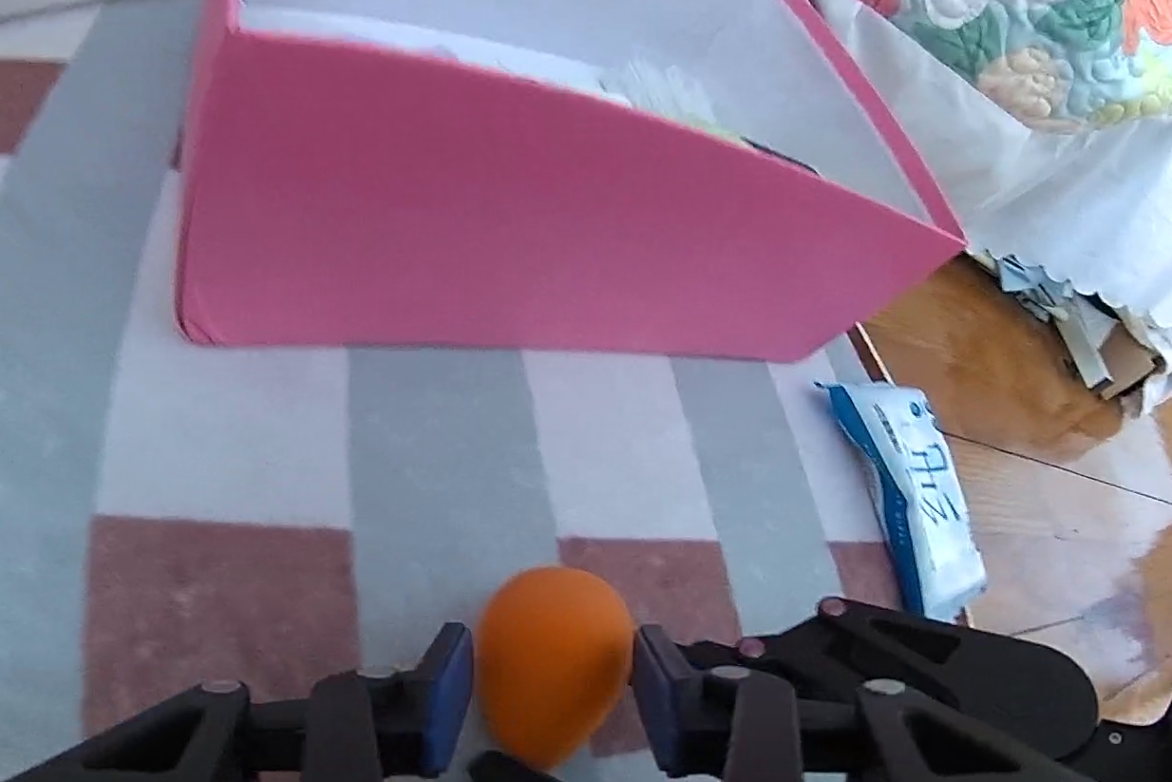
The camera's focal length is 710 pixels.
Sharing only one half of the picture, left or right, which half would mostly show the pink box at 410,153?
=> Left.
If a crop mistakenly cut the part of the pink box at 410,153 out of the photo, which half was kept, right or left?
=> Right.
